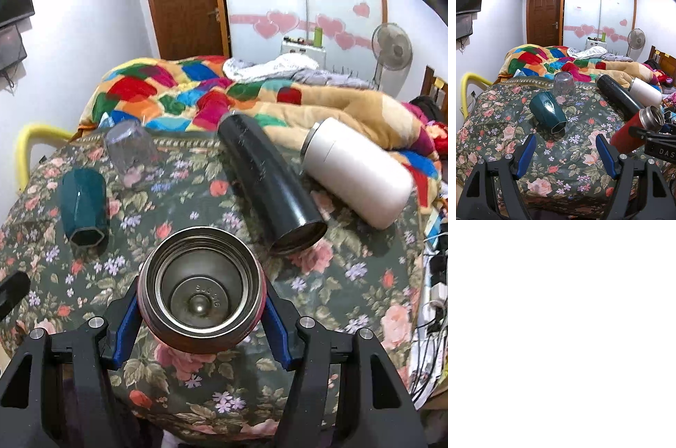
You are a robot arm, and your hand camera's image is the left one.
Which object has the greater depth, the surface at (100, 70) or the surface at (325, 92)?
the surface at (100, 70)
Relative to the camera, is the surface at (142, 176) farther off than the surface at (263, 384)?
yep
Tell me the distance from the viewpoint to the surface at (213, 407). Use cm.
13.1 cm
what is distance between the surface at (325, 92) and the surface at (142, 176)
Use cm.
58.1 cm
Work out how far the surface at (239, 98) is from the camera's viewpoint. Use cm.
59.7 cm
I'd like the distance from the camera to the surface at (78, 96). Use cm.
106.9 cm
